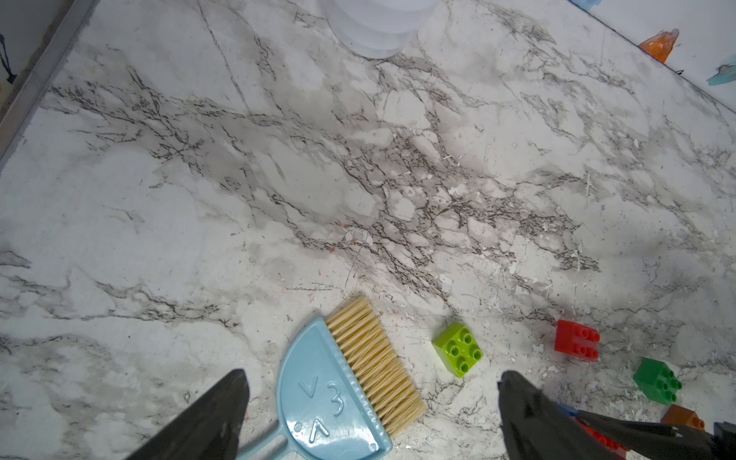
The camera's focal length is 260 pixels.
[request] If the photo were flipped vertically, which side would the green square brick seen at (656, 380) be on, right or left?
[reply] Right
[request] Explaining to a person looking back at the camera: is the green square brick seen at (656, 380) on their left or right relative to the blue-and-tan plastic hand brush seen at (318, 394)?
[reply] Left
